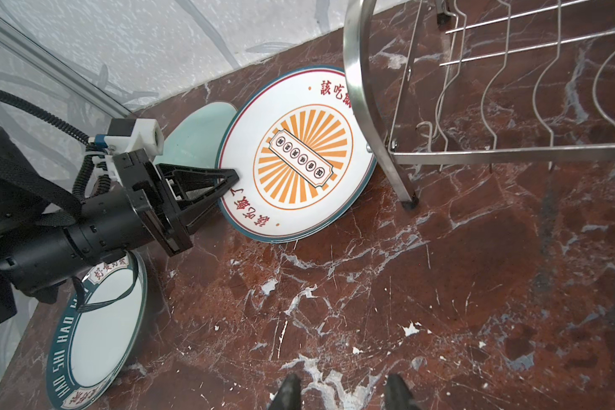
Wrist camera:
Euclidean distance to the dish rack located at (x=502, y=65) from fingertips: 0.321 m.
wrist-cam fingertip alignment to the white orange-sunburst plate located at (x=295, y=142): Left by 0.046 m, up by 0.020 m.
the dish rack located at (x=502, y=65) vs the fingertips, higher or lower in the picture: Higher.
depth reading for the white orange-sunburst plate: 0.324 m.
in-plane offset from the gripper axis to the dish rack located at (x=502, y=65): Right by 0.168 m, up by 0.093 m.
